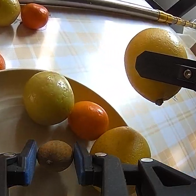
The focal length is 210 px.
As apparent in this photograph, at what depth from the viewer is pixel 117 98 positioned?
27.4 centimetres

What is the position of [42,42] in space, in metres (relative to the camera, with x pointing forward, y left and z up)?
(0.267, 0.071, 0.073)

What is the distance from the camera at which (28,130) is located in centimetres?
18.4

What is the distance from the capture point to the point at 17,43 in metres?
0.244

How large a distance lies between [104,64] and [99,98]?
0.097m

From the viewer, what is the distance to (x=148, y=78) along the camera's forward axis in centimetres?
13.9

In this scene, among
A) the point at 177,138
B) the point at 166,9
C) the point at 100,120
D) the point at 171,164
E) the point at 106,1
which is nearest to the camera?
the point at 100,120

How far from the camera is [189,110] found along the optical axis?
1.143 ft

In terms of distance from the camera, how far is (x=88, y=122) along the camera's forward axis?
193 millimetres

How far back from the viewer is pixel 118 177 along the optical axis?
0.084m

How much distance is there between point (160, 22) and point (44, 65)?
0.389m

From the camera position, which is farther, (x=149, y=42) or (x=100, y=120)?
(x=100, y=120)

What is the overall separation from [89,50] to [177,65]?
193 millimetres

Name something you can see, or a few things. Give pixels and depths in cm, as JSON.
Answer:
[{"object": "green-yellow citrus", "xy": [48, 97], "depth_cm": 17.1}, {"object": "green citrus", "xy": [2, 8], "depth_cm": 22.0}, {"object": "mandarin", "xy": [35, 15], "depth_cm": 25.4}, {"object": "white plate", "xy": [6, 87], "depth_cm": 18.3}]

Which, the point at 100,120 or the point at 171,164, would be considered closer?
the point at 100,120

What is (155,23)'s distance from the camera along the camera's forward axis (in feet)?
1.624

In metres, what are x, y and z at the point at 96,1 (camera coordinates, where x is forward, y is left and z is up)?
(0.362, -0.003, 0.174)

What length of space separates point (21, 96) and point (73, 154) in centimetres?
8.8
